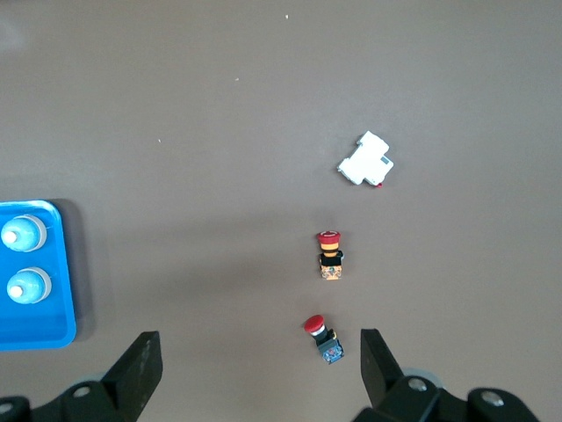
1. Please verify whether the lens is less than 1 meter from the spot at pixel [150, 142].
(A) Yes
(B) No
A
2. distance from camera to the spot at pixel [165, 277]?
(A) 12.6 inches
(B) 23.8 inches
B
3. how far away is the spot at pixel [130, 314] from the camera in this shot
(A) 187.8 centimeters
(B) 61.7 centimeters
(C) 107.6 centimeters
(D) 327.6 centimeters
B
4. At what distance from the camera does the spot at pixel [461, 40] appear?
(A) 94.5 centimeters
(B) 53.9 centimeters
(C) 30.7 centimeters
B
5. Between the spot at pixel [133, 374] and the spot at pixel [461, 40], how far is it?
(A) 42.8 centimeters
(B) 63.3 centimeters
B
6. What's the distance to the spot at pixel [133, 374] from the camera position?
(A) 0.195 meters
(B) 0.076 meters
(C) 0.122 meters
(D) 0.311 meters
C
